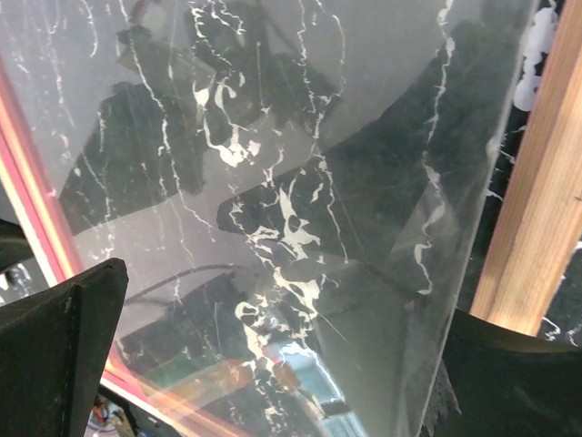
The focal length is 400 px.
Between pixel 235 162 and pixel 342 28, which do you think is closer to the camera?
pixel 342 28

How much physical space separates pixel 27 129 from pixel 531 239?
29.8 cm

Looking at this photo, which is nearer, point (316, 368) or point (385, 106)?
point (385, 106)

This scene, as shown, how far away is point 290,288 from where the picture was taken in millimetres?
219

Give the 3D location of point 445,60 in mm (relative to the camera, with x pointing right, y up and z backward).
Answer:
(49, 51, -132)

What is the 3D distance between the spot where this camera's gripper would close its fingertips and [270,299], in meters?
0.089

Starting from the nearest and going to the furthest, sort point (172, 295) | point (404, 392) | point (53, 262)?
point (404, 392) → point (172, 295) → point (53, 262)

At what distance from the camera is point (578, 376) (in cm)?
5.1

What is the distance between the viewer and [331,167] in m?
0.170

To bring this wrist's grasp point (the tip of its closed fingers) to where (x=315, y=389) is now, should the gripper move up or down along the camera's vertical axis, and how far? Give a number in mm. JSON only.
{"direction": "down", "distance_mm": 91}

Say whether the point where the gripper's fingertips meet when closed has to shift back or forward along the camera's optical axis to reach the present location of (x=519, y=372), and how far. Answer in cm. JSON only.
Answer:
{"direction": "back", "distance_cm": 9.0}

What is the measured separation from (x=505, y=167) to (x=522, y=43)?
0.039 m

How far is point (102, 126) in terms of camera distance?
0.222 meters

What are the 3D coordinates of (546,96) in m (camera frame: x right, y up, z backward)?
(0.072, 0.035, -0.119)

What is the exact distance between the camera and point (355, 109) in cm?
15.3

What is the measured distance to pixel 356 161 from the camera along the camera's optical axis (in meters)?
0.164

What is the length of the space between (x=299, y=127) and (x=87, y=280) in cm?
10.2

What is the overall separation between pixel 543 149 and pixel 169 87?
0.154 m

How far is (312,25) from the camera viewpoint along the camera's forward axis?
0.145 meters

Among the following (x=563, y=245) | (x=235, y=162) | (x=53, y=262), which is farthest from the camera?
(x=53, y=262)

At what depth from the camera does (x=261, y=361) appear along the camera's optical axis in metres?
0.269

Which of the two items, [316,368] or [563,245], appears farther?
[316,368]

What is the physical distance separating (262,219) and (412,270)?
0.076 meters

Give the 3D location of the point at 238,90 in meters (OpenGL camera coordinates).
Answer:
(-0.023, 0.056, -0.171)

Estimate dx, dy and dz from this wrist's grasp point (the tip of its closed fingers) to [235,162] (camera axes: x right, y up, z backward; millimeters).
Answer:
(-6, 46, -44)

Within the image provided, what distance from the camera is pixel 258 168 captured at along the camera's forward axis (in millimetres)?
187

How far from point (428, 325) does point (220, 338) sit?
0.710 ft
